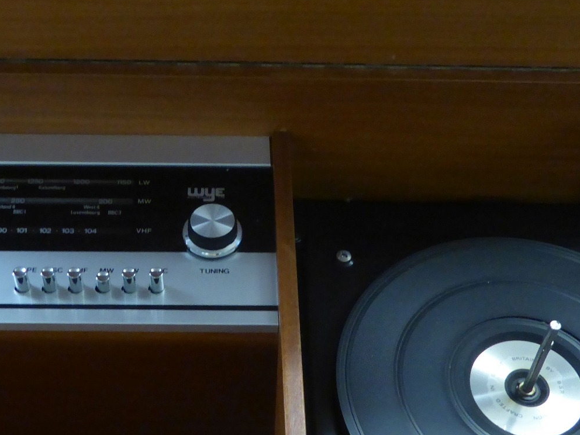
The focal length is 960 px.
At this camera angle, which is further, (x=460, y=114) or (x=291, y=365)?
(x=460, y=114)

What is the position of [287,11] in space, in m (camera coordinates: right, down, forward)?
(0.00, -0.19, 0.92)

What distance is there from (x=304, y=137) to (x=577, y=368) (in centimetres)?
36

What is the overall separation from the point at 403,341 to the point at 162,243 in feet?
0.81

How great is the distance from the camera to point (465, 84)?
3.16 feet

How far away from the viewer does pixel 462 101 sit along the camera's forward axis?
98cm

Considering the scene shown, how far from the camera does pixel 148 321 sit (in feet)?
2.85

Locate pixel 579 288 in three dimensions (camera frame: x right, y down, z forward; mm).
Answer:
(280, 69, 946)

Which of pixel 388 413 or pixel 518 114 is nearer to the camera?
pixel 388 413

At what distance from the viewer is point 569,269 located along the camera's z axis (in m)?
0.96

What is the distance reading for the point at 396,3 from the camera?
914 mm

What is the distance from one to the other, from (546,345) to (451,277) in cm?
14

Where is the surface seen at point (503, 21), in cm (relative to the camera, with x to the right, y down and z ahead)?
(20, -18, 93)

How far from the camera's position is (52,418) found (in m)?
0.98

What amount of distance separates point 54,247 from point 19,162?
4.7 inches

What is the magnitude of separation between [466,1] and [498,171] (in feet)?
0.72

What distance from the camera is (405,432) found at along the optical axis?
32.4 inches

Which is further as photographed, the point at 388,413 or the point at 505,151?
the point at 505,151

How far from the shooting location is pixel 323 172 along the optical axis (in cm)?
106

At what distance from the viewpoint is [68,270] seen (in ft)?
2.91

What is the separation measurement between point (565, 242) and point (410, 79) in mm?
257
